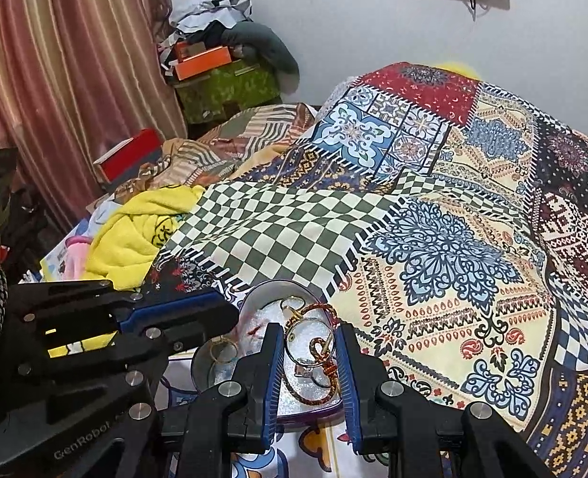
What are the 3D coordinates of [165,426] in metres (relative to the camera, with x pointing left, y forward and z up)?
(0.036, 0.063, -0.050)

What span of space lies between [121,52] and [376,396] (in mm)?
1965

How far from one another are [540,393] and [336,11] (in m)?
1.570

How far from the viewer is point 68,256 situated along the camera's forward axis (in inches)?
22.05

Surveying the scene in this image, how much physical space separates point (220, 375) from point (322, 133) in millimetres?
422

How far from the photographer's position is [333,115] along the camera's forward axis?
487 millimetres

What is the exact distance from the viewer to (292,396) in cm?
15.8

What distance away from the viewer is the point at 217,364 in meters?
0.177

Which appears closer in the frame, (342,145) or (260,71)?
(342,145)

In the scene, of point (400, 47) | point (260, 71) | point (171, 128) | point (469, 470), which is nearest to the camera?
point (469, 470)

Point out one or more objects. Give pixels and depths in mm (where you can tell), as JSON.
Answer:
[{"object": "curtain", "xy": [53, 65]}, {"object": "quilt", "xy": [457, 251], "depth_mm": 212}, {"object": "red braided bracelet", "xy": [320, 351]}]

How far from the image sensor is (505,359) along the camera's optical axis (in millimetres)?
145

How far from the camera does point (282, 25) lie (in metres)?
1.319

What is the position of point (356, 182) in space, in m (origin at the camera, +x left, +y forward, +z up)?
(-0.096, 0.439, 0.088)

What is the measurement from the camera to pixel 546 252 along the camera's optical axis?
9.86 inches

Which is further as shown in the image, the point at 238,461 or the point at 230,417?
the point at 238,461

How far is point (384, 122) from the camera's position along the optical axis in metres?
0.491

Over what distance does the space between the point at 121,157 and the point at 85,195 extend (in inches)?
24.94
